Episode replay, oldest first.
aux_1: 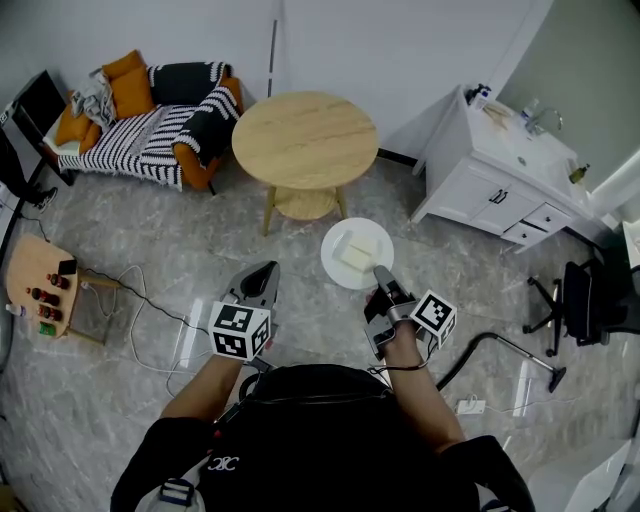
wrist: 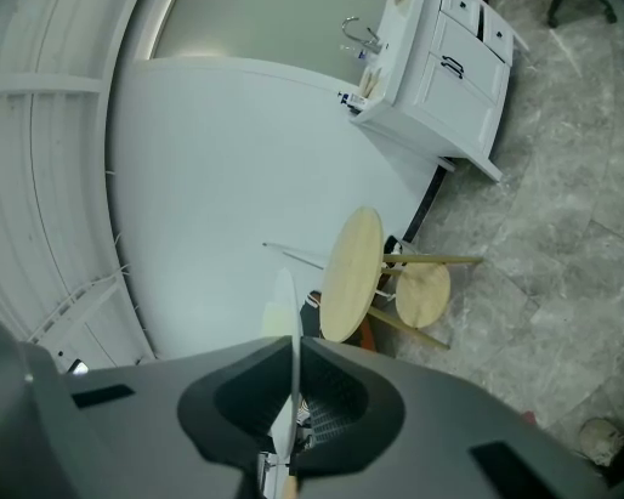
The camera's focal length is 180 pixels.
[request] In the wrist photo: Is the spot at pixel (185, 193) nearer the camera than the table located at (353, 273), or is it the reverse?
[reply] It looks like the table located at (353, 273) is nearer.
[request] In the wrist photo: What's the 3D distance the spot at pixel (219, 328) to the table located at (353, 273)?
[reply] My estimate is 6.5 feet.
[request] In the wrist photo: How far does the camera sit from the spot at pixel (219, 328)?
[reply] That's 6.4 feet.
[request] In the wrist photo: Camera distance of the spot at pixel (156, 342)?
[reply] The spot at pixel (156, 342) sits about 7.4 feet away.
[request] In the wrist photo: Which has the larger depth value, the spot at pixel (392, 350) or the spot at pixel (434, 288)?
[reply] The spot at pixel (392, 350) is the farther one.
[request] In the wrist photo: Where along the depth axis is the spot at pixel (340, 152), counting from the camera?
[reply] Around 3.6 feet.
